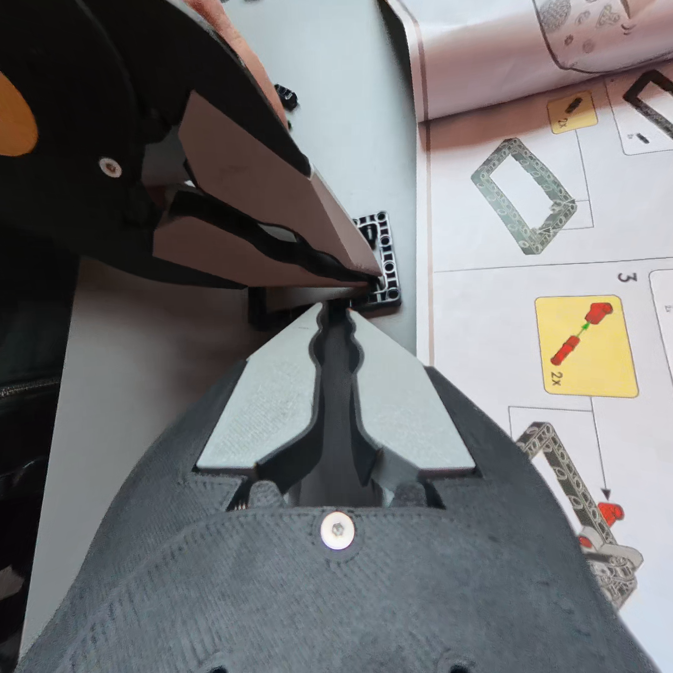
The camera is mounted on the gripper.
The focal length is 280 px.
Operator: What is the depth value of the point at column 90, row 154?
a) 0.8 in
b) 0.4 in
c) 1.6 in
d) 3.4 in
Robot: d) 3.4 in
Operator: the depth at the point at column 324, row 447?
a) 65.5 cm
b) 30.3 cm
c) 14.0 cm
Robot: c) 14.0 cm
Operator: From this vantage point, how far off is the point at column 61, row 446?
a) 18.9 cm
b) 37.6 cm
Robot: a) 18.9 cm
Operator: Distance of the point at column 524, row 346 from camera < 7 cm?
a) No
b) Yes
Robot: a) No
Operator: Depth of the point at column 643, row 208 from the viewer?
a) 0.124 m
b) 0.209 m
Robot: a) 0.124 m
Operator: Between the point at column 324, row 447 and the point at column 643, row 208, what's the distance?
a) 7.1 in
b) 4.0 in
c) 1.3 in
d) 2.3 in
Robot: a) 7.1 in
